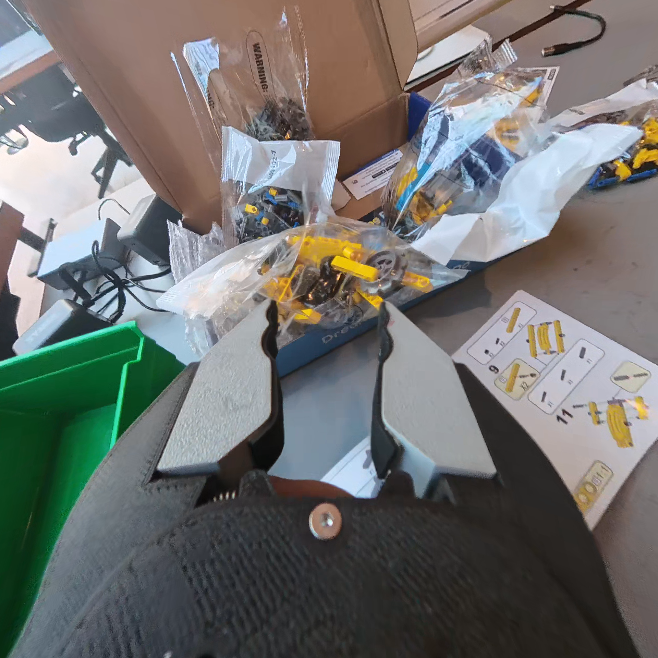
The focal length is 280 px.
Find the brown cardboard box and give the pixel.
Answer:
[149,89]

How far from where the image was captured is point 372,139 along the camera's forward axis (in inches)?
13.95

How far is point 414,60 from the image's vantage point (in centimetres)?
28.9

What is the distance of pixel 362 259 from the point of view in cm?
18.5

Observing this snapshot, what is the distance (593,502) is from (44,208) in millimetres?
3260

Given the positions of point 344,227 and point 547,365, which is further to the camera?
point 547,365

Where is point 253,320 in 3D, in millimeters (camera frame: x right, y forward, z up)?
(-31, 113, 3)

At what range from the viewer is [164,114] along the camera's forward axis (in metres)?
0.300

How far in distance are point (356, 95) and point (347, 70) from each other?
0.081 ft

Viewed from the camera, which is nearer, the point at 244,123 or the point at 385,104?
the point at 244,123

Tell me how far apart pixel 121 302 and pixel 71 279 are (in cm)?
6.3

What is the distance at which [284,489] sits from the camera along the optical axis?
0.640 ft

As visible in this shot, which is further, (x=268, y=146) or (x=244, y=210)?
(x=244, y=210)

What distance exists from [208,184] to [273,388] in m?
0.339

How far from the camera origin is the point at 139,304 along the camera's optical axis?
14.61 inches

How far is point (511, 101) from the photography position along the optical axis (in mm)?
165

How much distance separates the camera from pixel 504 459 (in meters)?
0.064

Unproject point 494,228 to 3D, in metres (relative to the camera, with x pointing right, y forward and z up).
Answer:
(0.117, 0.195, 0.071)
